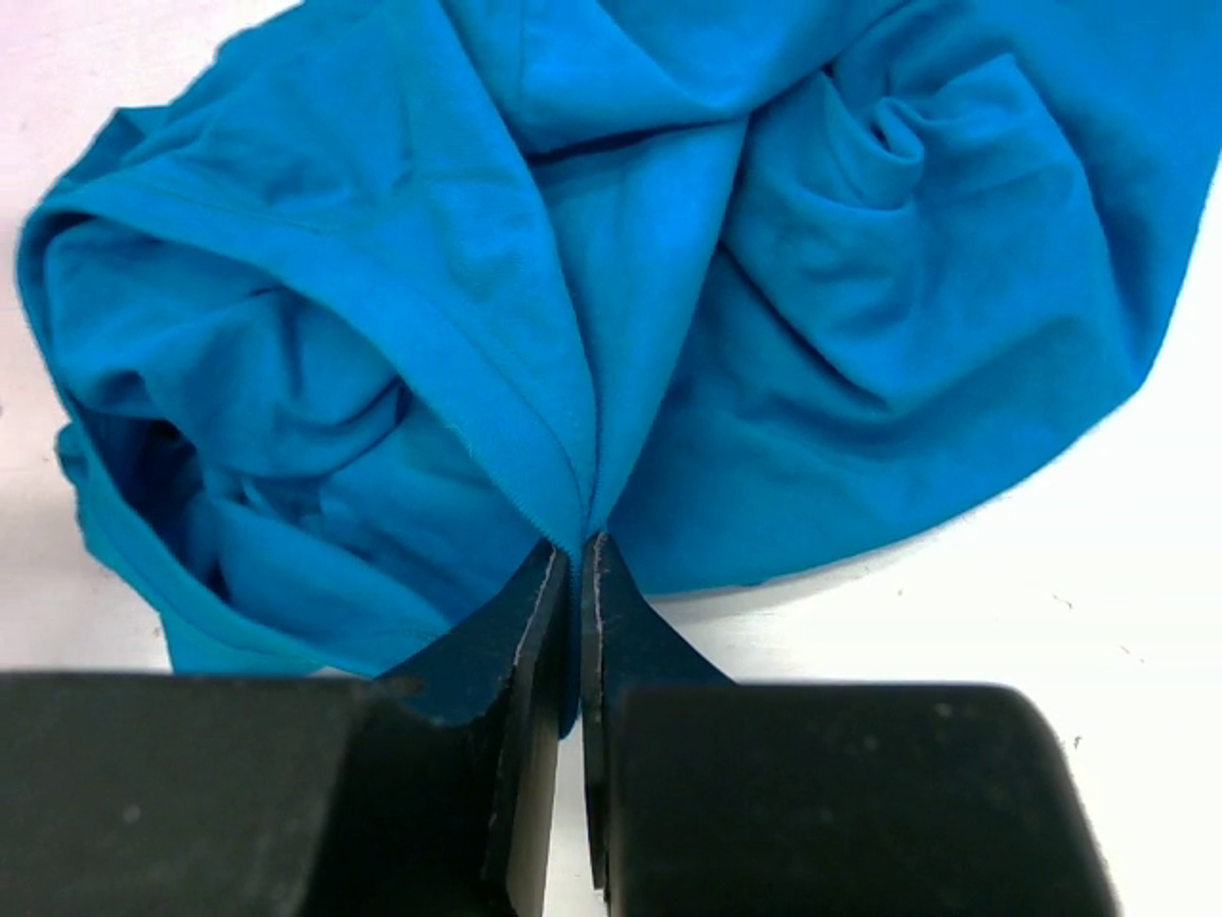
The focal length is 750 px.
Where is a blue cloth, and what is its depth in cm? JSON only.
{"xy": [736, 285], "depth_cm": 19.8}
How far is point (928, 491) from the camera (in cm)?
19.3
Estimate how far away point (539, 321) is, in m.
0.155
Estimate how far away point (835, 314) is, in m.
0.185
